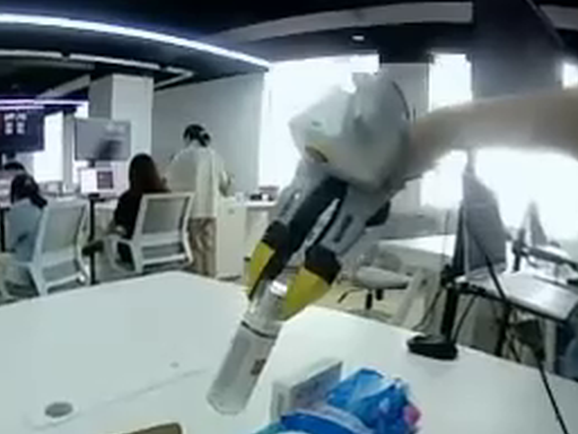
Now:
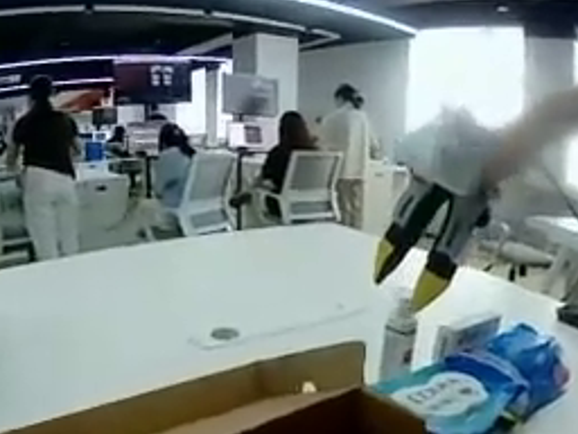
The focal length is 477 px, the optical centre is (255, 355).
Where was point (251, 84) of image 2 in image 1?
[104, 128]
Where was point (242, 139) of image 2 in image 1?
[94, 185]
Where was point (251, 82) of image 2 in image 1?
[104, 126]
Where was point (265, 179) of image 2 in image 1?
[117, 225]
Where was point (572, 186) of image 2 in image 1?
[427, 206]
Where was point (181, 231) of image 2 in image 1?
[34, 286]
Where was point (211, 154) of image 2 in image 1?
[62, 203]
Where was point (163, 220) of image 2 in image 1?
[16, 275]
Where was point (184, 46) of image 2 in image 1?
[42, 89]
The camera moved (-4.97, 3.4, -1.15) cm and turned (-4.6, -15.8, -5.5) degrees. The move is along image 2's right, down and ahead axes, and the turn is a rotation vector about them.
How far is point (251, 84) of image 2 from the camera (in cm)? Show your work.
Same point in image 1: (104, 128)
Lens distortion: too large to triangulate
Depth ≈ 343.1 cm
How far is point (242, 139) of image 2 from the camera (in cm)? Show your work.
Same point in image 1: (94, 185)
Lens distortion: too large to triangulate
Depth ≈ 359.8 cm
